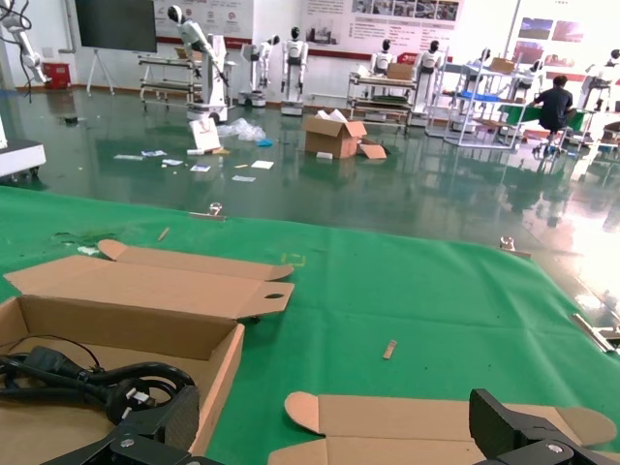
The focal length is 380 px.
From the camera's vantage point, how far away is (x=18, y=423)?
12.43 inches

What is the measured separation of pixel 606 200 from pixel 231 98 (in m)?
4.898

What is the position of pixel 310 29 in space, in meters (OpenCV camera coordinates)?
(-0.023, -2.946, 5.404)

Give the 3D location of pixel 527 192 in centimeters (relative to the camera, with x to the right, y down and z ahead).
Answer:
(224.0, -44.6, 391.9)

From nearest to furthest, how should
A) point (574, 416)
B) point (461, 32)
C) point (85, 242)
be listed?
point (574, 416)
point (85, 242)
point (461, 32)

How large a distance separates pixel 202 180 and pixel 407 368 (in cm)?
317.8

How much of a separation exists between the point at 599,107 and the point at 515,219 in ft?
8.185

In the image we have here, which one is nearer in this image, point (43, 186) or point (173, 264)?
point (173, 264)

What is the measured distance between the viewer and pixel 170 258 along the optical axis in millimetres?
593

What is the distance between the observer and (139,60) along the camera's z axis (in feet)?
18.468

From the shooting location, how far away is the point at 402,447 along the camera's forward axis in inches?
12.87

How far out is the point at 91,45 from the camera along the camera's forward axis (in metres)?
5.478

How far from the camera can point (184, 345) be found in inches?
15.81

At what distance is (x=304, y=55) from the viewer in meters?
5.461

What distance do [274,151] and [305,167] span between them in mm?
570

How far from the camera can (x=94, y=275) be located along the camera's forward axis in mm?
479

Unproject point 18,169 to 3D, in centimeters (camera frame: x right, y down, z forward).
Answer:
(-199.8, -45.1, 255.7)

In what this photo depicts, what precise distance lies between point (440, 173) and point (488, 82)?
1831mm

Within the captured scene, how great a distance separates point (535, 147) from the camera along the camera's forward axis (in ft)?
17.001

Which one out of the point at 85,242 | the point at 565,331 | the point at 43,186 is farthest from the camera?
the point at 43,186

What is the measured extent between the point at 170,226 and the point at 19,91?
6607mm

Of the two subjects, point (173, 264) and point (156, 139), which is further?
point (156, 139)

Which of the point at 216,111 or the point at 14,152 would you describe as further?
the point at 216,111
